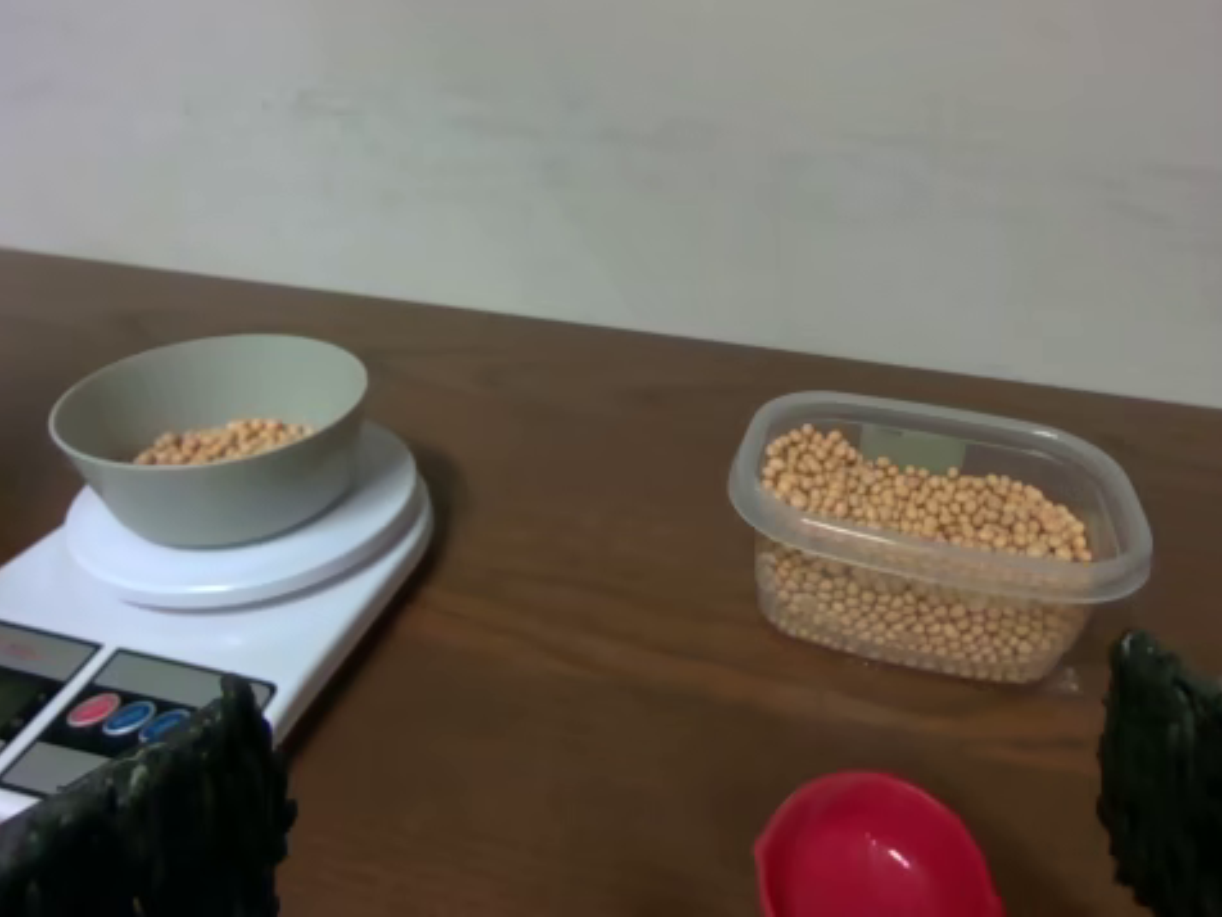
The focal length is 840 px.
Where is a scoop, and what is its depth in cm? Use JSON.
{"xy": [863, 851], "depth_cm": 25.4}
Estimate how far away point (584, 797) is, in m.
0.285
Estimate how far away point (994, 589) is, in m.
0.291
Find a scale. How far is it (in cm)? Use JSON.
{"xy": [83, 648], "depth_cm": 30.3}
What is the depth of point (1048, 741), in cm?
31.6
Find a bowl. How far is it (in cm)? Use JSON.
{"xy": [191, 386], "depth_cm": 38.4}
